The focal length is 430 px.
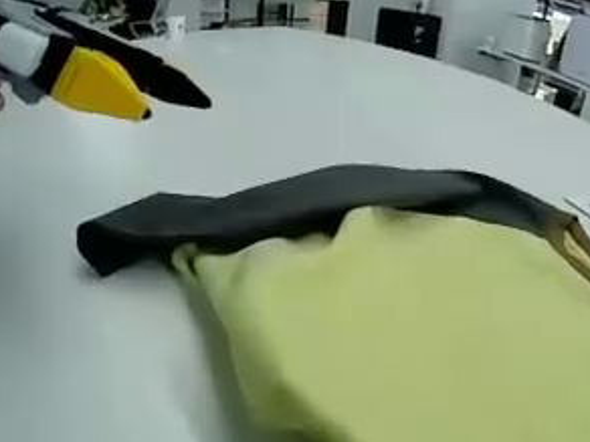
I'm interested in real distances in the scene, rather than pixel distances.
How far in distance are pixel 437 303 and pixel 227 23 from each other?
21.531 ft

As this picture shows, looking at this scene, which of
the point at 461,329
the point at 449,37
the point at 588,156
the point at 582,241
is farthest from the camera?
the point at 449,37

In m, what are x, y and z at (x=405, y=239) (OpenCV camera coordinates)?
(0.073, 0.011, 0.277)

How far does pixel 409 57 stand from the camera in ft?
3.924

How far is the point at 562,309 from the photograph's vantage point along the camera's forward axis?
8.79 inches

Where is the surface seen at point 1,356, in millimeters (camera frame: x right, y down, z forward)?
(-155, 60, 176)

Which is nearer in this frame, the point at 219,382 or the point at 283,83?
the point at 219,382

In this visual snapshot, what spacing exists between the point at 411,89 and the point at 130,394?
708mm

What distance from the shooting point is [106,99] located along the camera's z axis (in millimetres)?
164

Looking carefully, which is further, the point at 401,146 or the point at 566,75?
the point at 566,75

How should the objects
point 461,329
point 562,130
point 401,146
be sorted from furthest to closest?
1. point 562,130
2. point 401,146
3. point 461,329

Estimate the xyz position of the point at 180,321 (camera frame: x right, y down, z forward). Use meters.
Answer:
(-0.058, 0.050, 0.206)

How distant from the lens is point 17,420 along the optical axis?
145mm

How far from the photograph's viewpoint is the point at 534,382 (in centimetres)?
17.5

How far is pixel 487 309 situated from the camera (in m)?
0.220

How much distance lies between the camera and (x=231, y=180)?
0.349 meters

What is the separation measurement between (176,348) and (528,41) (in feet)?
8.582

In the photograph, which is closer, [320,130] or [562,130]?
[320,130]

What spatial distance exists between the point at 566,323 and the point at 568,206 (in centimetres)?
21.4

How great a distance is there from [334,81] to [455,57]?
7.105 feet

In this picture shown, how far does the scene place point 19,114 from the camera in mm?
602

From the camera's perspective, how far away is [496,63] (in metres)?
2.621

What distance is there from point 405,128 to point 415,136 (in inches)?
1.11
